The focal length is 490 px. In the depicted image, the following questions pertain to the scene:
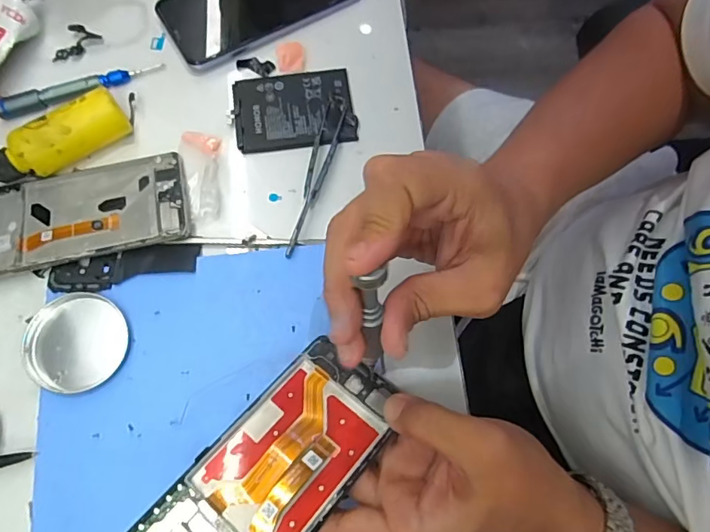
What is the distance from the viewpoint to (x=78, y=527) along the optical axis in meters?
0.289

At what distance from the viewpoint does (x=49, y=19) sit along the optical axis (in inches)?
16.22

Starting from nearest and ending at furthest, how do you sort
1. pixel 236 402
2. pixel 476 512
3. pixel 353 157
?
pixel 476 512 < pixel 236 402 < pixel 353 157

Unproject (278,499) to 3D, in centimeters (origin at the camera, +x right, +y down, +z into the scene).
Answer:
(-4.1, 12.5, 25.7)

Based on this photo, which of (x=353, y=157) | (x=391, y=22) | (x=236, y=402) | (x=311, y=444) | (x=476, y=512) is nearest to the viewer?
(x=476, y=512)

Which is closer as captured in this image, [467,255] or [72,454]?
[467,255]

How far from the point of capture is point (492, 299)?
0.793 ft

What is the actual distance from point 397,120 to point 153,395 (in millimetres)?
269

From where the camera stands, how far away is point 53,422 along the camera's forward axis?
310 millimetres

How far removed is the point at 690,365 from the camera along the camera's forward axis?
29.9 centimetres

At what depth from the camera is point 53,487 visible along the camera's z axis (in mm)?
299

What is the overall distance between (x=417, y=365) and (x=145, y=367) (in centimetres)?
18.1

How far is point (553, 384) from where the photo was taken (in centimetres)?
39.0

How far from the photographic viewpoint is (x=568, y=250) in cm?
40.8

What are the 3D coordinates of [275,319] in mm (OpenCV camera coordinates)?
(-54, 37, 328)

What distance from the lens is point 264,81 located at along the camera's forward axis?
39.6 centimetres

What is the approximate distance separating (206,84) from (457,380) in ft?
0.990

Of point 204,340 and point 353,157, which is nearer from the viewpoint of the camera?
point 204,340

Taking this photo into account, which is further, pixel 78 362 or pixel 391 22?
pixel 391 22

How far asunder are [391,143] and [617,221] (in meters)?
0.185

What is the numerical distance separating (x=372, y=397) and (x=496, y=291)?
10.2 cm

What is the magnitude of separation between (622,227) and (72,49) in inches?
18.12

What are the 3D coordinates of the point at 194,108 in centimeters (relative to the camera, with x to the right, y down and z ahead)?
(-12.8, -12.5, 39.3)
